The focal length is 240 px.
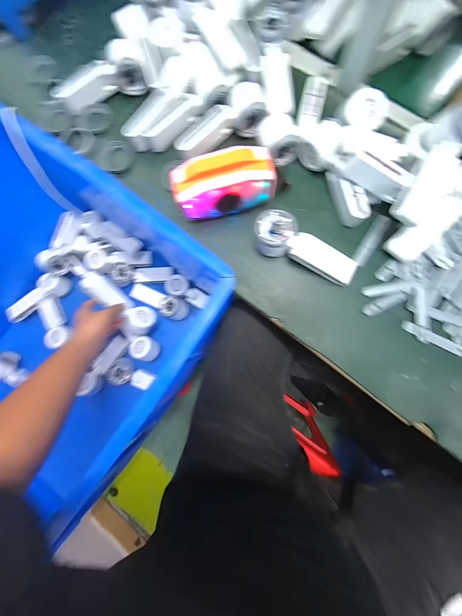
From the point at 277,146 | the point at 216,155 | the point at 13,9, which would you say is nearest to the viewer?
the point at 216,155

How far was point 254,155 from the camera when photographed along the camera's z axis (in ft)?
1.131

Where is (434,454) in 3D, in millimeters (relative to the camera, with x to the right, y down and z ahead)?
(412, 298, 484)

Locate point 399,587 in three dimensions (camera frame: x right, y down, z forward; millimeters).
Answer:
(257, 426, 364)

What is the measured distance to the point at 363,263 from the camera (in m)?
0.393

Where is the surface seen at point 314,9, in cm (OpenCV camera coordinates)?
(14.0, -50.3, 40.2)

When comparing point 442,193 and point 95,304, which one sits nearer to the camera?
point 442,193

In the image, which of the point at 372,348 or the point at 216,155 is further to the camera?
the point at 372,348

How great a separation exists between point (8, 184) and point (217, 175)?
1.789 feet

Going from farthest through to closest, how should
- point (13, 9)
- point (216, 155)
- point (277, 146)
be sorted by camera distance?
1. point (13, 9)
2. point (277, 146)
3. point (216, 155)

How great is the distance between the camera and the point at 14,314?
25.58 inches

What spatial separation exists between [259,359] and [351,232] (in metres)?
0.278

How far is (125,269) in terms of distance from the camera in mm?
641

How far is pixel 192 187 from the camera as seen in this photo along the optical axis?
0.354m

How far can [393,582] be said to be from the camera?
0.366 metres

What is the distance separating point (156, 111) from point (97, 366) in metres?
0.580

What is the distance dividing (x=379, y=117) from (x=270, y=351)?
41.8cm

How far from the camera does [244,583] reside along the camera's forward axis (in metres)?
0.362

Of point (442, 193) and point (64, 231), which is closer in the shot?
point (442, 193)

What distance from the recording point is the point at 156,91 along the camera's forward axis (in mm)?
417

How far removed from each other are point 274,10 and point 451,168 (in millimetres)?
405

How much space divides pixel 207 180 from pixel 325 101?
0.809 ft

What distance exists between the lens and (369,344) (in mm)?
397
